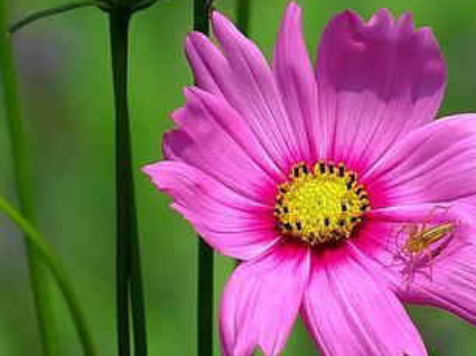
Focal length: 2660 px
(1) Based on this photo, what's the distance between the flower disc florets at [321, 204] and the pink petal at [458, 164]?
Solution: about 1.0 inches
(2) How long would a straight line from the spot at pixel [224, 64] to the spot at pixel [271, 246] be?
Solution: about 1.2 inches
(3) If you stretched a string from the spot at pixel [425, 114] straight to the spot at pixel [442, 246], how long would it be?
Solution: about 1.3 inches
